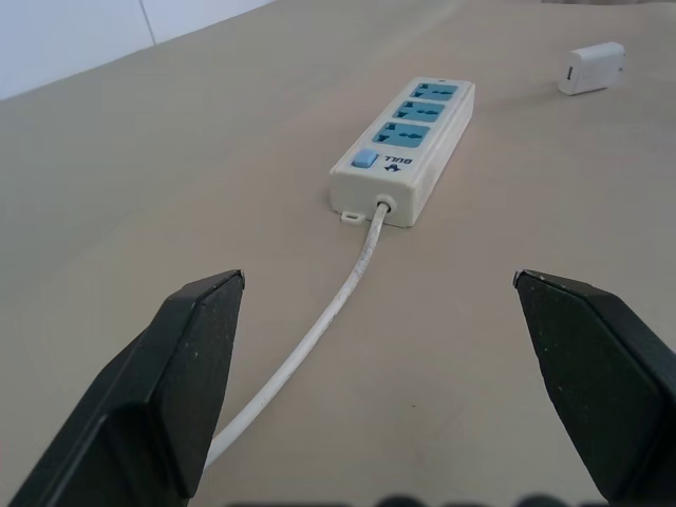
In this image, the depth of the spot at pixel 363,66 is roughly 19.4in.
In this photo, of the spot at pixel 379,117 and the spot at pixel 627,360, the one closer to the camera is the spot at pixel 627,360.
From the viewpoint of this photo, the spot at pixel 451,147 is 12.6in away.
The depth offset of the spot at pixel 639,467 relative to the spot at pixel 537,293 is -1.2in.
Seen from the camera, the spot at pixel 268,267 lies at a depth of 9.6in.
